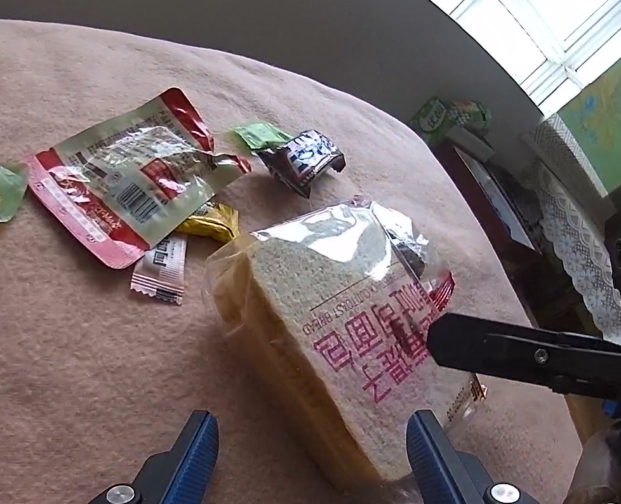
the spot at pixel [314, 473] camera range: 12.9 cm.
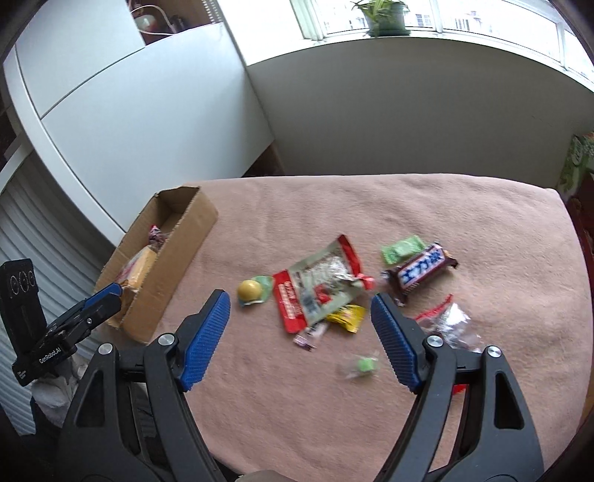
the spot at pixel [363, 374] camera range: 16.5 cm.
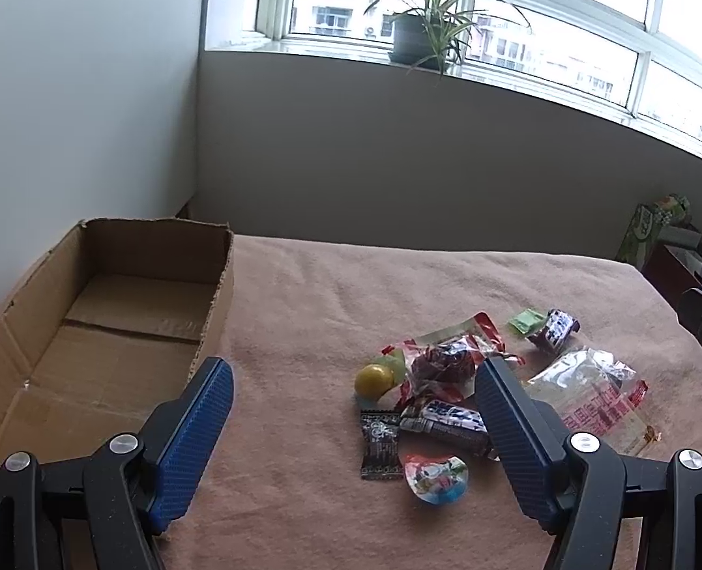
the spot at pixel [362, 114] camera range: 74.7 cm.
